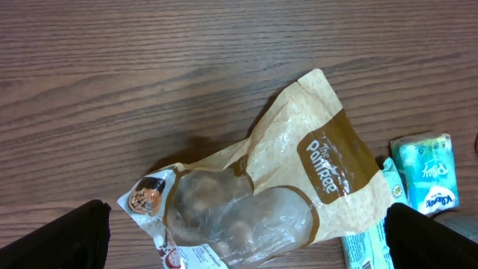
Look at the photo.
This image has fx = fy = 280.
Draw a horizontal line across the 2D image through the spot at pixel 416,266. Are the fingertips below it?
No
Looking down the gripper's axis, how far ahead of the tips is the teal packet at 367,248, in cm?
Approx. 11.9 cm
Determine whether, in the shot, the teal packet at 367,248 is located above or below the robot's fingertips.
Below
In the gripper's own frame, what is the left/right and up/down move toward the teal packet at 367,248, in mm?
Right by 110 mm, down by 160 mm
